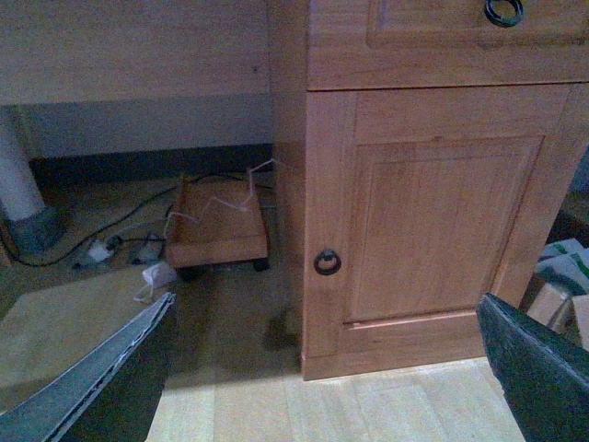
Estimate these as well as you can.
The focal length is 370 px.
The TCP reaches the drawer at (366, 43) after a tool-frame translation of 6.9 cm to the right, 4.2 cm up and 36.5 cm forward.
